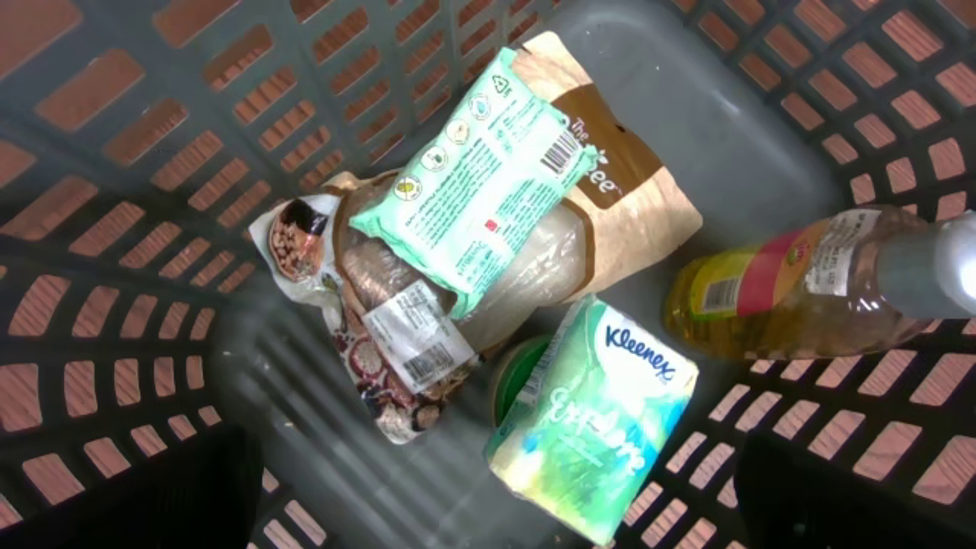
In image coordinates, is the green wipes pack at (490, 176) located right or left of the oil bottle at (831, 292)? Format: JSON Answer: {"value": "left"}
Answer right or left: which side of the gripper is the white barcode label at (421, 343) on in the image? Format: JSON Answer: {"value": "left"}
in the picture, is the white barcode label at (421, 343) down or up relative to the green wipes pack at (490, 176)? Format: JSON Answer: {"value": "down"}
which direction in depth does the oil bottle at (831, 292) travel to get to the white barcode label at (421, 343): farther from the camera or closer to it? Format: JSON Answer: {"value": "farther"}
